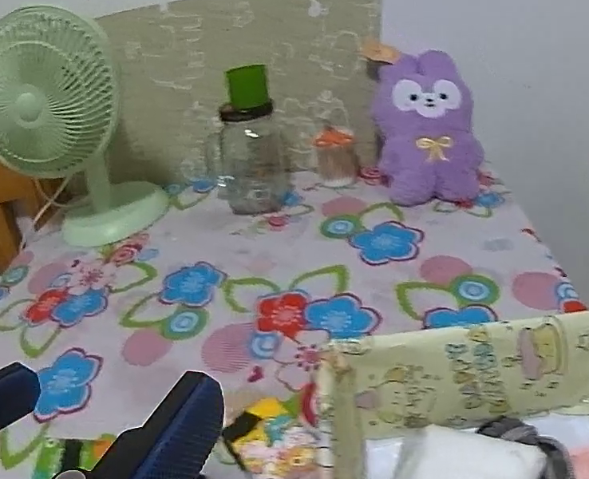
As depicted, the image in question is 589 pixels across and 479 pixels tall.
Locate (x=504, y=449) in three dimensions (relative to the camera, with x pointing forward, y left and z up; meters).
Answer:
(0.224, -0.105, -0.112)

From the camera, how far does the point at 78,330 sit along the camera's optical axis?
0.481 metres

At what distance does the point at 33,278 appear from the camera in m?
0.586

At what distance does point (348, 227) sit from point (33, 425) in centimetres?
41.1

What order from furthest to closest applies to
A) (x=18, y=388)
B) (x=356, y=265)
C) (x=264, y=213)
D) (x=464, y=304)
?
(x=264, y=213), (x=356, y=265), (x=464, y=304), (x=18, y=388)

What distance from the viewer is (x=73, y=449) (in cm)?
31.4

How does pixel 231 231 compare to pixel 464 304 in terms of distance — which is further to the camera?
pixel 231 231

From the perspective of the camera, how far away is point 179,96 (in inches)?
28.37

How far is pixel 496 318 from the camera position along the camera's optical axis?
403mm

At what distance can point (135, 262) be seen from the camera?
0.582m

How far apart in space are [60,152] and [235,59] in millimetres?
289

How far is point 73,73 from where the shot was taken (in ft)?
1.618

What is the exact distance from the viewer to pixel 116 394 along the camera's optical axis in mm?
393

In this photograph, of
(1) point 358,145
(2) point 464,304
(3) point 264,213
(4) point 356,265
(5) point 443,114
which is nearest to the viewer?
(2) point 464,304

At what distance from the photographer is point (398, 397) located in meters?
0.280

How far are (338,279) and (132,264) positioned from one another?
0.260m

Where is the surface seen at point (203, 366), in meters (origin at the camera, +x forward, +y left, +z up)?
(0.411, 0.081, -0.107)

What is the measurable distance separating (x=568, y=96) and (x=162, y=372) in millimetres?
687

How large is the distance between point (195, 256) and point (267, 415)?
28.6 cm

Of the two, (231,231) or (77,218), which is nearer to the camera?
(231,231)

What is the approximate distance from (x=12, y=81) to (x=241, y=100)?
0.288m

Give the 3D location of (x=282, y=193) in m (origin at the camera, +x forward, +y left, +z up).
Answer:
(0.654, 0.016, 0.060)

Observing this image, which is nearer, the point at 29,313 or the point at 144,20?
the point at 29,313
